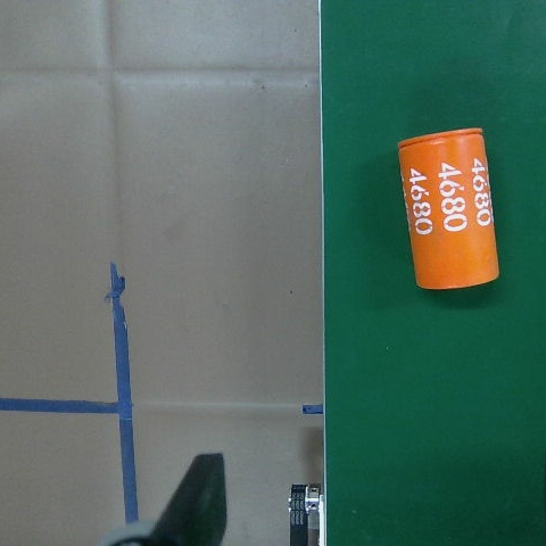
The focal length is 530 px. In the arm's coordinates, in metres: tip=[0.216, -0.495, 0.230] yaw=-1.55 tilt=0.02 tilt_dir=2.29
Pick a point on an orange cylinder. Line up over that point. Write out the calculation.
Orange cylinder: at (446, 184)
Where the gripper would land: (368, 344)
Gap right in the picture ~ 0.041 m
Gap up in the picture ~ 0.092 m
Picture right, in the arm's axes = (cos(yaw), sin(yaw)) = (cos(-1.55), sin(-1.55)) = (0.021, -1.000)
Picture up, in the arm's axes = (-sin(yaw), cos(yaw)) = (1.000, 0.021)
Move = gap right * picture right + gap up * picture up = 0.041 * (0.021, -1.000) + 0.092 * (1.000, 0.021) = (0.093, -0.039) m
Target = tip + move = (0.216, -0.495) + (0.093, -0.039) = (0.309, -0.534) m
Length of the move = sqrt(0.093**2 + (-0.039)**2) = 0.101 m
Lined up before the move (within 0.02 m)? 0.101 >= 0.02, so no
